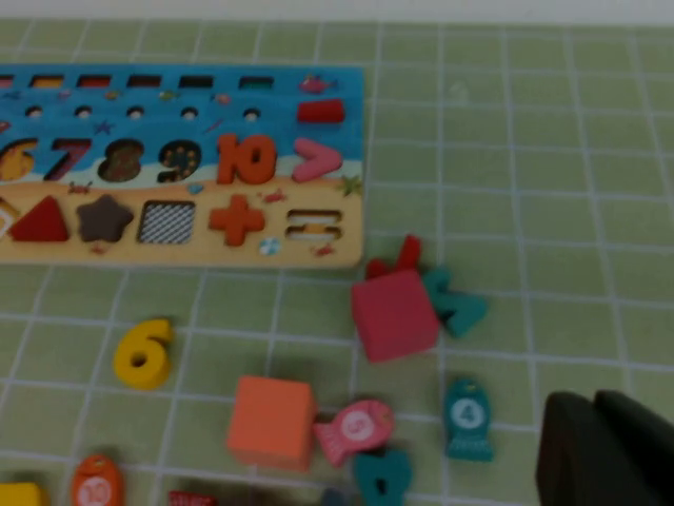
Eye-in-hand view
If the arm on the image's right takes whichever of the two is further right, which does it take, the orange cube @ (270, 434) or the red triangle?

the orange cube

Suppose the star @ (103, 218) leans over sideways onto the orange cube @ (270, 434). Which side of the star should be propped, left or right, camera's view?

right

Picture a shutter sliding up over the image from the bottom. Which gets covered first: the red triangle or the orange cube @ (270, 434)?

the orange cube

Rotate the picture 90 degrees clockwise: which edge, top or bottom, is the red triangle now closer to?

top

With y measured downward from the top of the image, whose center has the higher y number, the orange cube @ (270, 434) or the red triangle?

the orange cube

